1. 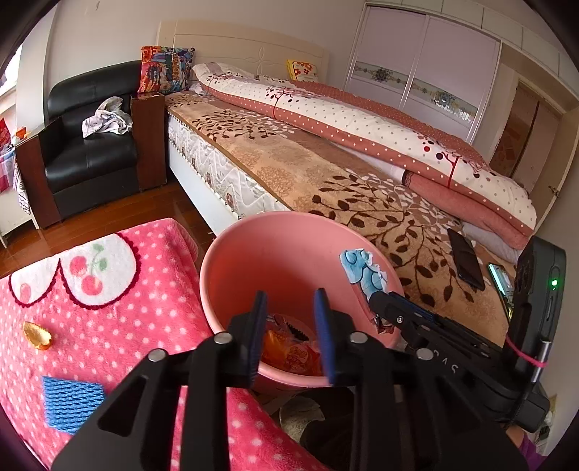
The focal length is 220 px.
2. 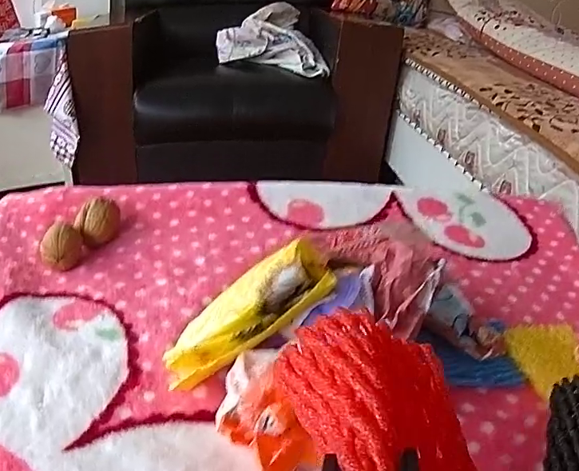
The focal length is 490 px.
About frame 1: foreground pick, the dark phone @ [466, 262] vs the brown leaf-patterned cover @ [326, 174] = The dark phone
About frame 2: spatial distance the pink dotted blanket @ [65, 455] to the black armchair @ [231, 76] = 127.7 cm
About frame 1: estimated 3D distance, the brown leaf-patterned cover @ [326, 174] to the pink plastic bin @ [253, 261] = 26.3 cm
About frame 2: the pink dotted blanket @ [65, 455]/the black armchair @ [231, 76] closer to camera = The pink dotted blanket
